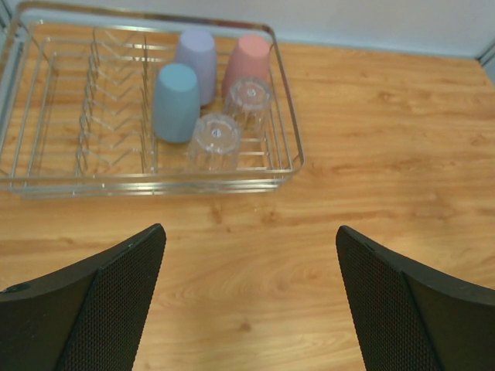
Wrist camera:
Point to a rack, then give the depth in m. Format: JSON
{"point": [69, 116], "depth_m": 0.50}
Where in the image do you see a blue cup, and how far from the camera (in m)? Format: JSON
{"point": [175, 102], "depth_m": 0.42}
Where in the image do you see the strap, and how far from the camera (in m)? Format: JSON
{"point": null, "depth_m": null}
Set the gripper width for the tumbler seen at [215, 139]: how wide is it (m)? Roughly is fine. Format: JSON
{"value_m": 0.06}
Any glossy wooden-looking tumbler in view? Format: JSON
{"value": false}
